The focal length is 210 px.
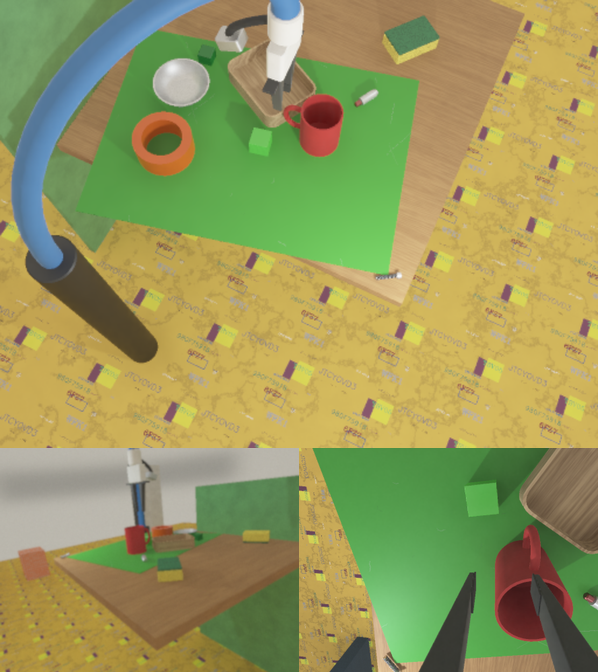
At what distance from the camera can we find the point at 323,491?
120.4cm

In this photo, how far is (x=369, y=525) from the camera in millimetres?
314

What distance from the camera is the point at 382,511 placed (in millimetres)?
300

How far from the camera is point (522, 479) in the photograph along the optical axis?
0.24m

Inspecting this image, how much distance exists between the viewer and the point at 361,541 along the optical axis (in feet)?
1.08

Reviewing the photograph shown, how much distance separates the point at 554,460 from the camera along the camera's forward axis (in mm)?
217

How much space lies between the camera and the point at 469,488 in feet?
0.73

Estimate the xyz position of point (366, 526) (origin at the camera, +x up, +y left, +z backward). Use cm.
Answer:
(5.1, 11.2, -31.5)

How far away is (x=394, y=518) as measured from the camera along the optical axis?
0.30 meters

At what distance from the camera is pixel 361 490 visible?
0.29 m
